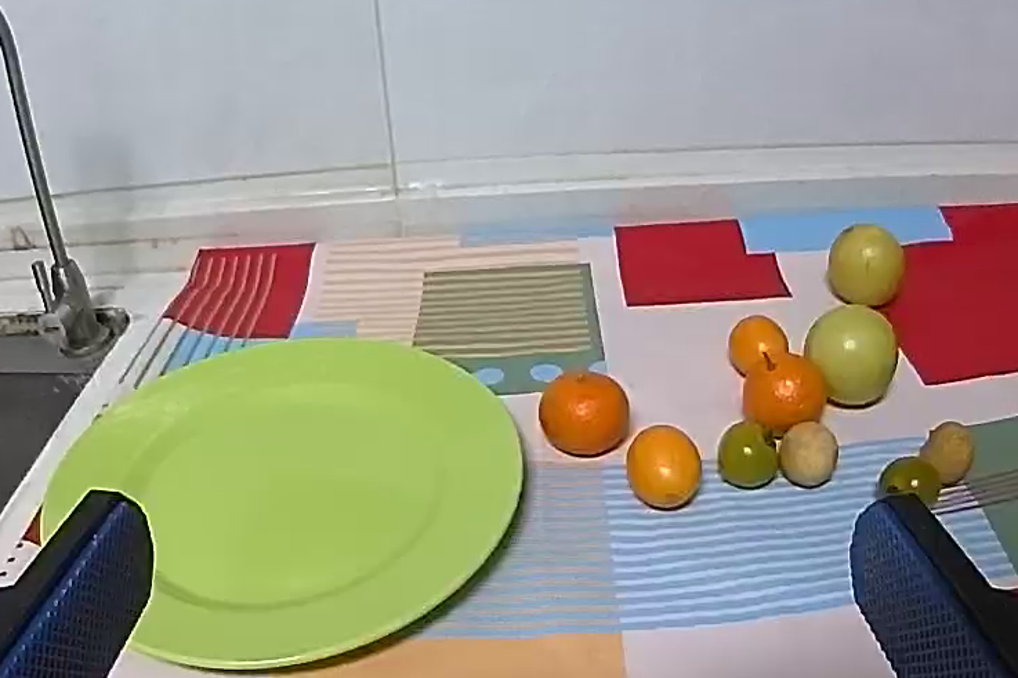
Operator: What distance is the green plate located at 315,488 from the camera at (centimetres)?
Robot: 37.1
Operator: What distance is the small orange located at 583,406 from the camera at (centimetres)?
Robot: 38.0
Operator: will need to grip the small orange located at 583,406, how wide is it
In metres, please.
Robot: 0.041
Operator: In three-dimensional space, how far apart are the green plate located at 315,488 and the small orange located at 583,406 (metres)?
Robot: 0.128
